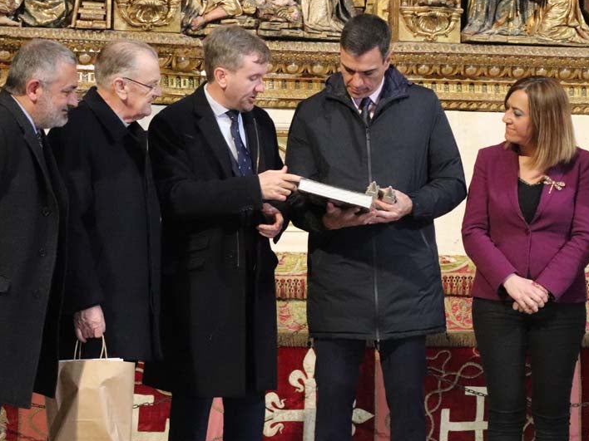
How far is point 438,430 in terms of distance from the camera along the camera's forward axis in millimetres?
6692

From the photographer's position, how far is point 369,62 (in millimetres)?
5339

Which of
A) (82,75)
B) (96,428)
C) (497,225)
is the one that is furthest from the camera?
(82,75)

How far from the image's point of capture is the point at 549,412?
547 centimetres

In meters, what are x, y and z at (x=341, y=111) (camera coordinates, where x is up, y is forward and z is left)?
(0.38, 5.48, -0.16)

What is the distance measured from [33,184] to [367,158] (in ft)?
4.02

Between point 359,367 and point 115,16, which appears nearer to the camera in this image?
point 359,367

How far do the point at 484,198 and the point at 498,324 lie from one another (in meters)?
0.46

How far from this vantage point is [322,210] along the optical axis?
5.34 m

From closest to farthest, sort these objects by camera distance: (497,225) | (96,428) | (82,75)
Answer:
(96,428), (497,225), (82,75)

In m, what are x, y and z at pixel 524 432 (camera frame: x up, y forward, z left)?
(-0.92, 6.79, -1.00)

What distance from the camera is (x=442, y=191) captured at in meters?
5.39

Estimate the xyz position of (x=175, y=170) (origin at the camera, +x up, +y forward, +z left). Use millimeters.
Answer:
(170, 5381, 404)

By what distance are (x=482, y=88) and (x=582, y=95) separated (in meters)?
0.50

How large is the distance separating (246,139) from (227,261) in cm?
45

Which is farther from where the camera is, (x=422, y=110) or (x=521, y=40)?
(x=521, y=40)

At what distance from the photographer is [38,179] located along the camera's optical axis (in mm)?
4815

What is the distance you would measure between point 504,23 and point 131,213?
9.70ft

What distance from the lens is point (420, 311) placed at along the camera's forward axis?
5.37m

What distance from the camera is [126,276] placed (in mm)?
5076

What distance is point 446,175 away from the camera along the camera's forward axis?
5.50 meters

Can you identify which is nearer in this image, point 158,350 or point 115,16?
point 158,350

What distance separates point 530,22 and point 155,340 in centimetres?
317
